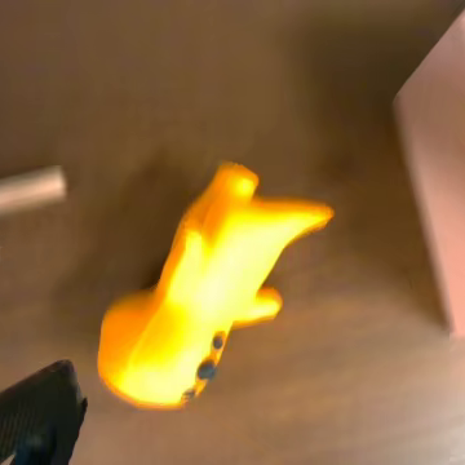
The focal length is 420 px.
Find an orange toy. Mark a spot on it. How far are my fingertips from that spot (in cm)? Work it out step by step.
Where the fingertips would meet: at (281, 382), depth ~ 9.5 cm
Orange toy: at (168, 324), depth ~ 21.3 cm
Forward = object depth - fingertip depth = 21.3 - 9.5 = 11.8 cm
Right of the fingertips ~ -5.9 cm
Down from the fingertips ~ 1.3 cm
Straight-line distance = sqrt(forward**2 + right**2 + down**2) = sqrt(11.8**2 + (-5.9)**2 + 1.3**2) = 13.3 cm
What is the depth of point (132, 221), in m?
0.28
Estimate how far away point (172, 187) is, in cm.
29.0
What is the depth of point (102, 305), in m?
0.27
